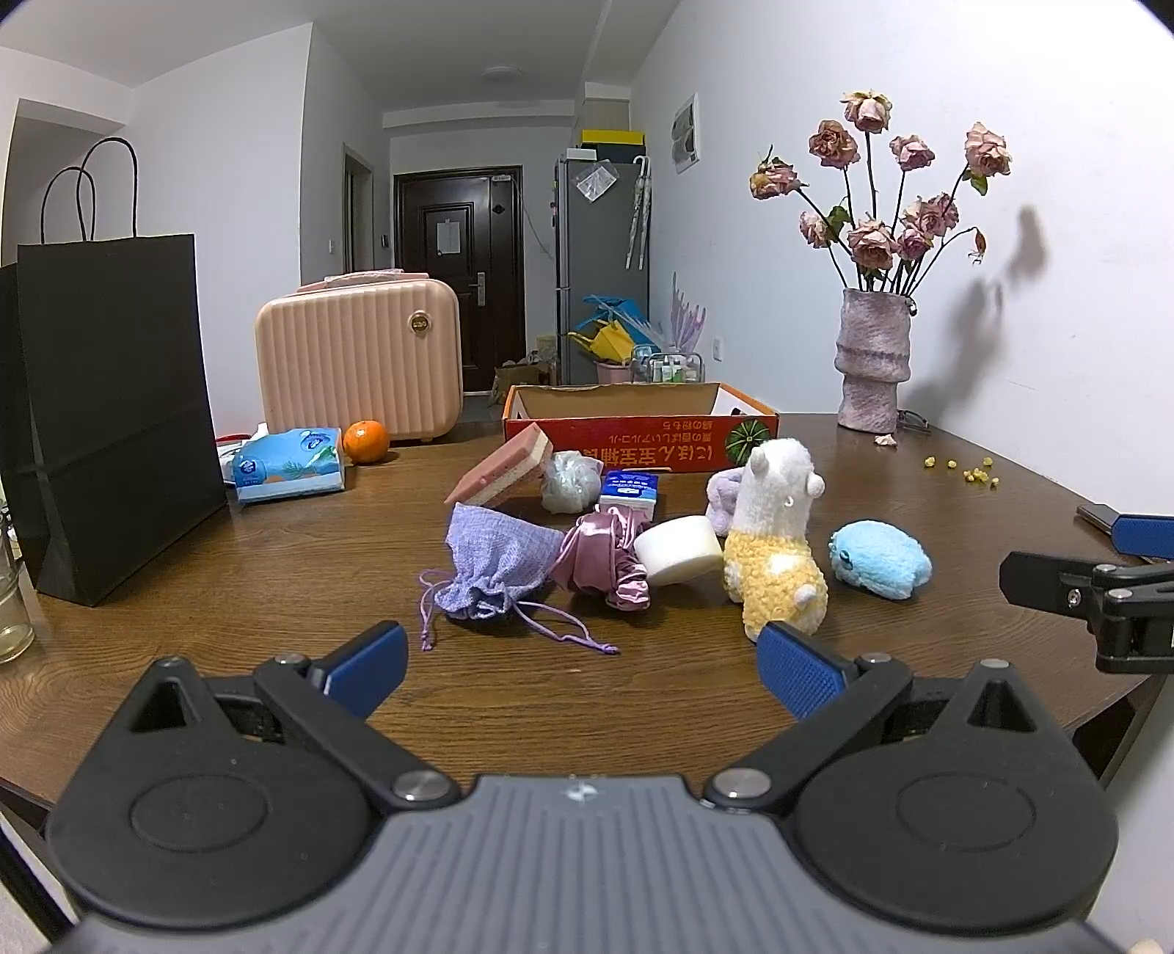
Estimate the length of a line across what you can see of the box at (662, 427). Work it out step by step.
Physical size ~ 32.6 cm
Endpoints: (503, 430), (777, 426)
Size in the image = sqrt((777 - 503)**2 + (430 - 426)**2) = 274 px
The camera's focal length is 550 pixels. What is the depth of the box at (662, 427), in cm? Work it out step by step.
Distance = focal length * physical size / size in the image = 550 * 32.6 / 274 = 65.4 cm
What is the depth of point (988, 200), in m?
0.66
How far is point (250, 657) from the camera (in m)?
0.31
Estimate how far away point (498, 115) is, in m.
3.93
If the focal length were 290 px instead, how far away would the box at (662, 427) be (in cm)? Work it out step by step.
Distance = focal length * physical size / size in the image = 290 * 32.6 / 274 = 34.5 cm
